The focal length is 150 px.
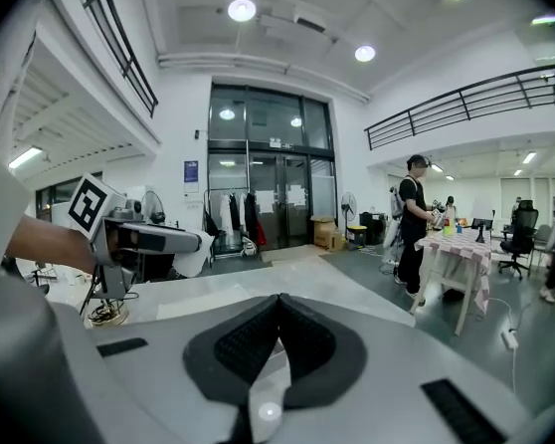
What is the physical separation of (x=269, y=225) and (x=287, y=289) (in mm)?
3054

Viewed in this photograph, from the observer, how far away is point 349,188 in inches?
156.40

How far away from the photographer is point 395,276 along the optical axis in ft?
5.692

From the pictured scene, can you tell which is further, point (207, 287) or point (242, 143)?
point (242, 143)

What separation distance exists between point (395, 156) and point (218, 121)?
4621 mm

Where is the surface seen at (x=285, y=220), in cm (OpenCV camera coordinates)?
(20.9, -3.6, 371.5)

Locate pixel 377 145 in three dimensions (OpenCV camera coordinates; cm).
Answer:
(310.8, -238.8, 385.7)

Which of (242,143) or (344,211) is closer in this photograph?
(242,143)

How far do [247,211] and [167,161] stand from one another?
1953mm

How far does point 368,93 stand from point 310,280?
19.738ft

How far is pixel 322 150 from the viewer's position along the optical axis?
12.696 ft

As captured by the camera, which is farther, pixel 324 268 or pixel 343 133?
pixel 343 133

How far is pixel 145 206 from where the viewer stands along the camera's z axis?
1824mm

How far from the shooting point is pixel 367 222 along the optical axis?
139.57 inches

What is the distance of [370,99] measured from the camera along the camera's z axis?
3651 mm

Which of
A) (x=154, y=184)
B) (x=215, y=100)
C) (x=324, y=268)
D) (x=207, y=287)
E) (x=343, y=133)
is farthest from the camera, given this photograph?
(x=343, y=133)

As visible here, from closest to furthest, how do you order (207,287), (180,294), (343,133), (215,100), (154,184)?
(180,294)
(207,287)
(154,184)
(215,100)
(343,133)

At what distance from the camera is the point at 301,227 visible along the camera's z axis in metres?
3.857

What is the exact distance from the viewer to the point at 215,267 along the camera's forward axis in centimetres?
270.4

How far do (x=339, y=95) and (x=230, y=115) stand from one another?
3.490 meters

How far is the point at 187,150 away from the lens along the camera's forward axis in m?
2.662

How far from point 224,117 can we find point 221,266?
3.390 m

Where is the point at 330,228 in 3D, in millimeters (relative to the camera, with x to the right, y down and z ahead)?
(1297, 160, 3533)
